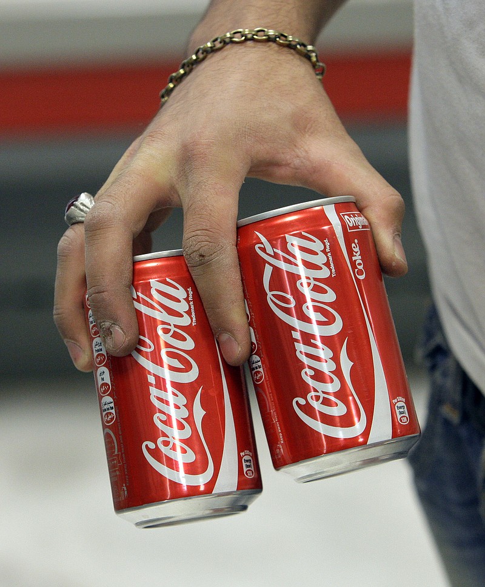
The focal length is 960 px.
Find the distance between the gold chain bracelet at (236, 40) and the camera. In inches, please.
17.5in.
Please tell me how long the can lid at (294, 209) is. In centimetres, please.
5.1cm.
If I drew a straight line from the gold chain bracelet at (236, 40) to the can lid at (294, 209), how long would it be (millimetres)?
89mm.
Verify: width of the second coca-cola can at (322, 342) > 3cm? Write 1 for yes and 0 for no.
1
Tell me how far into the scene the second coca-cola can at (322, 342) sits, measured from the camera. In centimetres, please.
40.3cm.
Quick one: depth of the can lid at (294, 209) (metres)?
0.416m.
